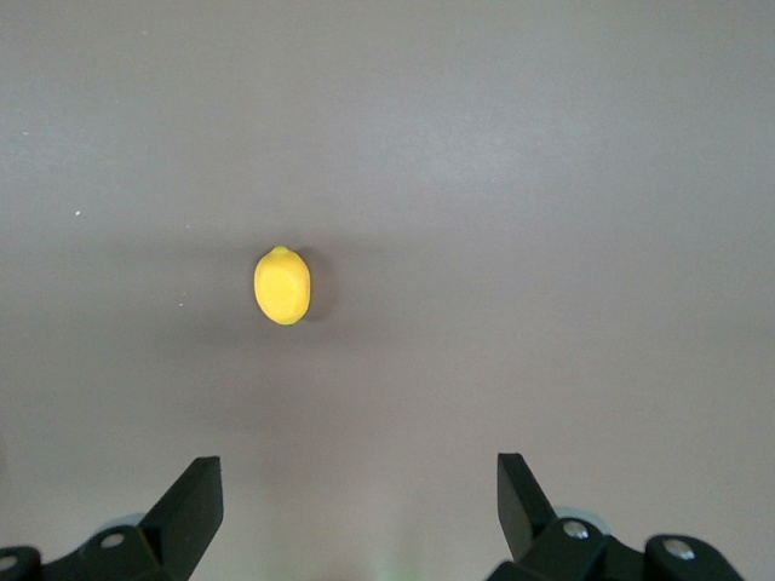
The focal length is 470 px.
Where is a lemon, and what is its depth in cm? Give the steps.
Location: (282, 285)
Opposite edges: (282, 246), (282, 324)
Size in the image = 324 − 246 = 78 px
Physical size ≈ 8.9 cm
Distance = focal length × physical size / size in the image = 470 × 8.9 / 78 = 53.6 cm
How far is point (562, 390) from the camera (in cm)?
59.8
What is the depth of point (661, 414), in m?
0.605
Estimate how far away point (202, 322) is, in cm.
58.3
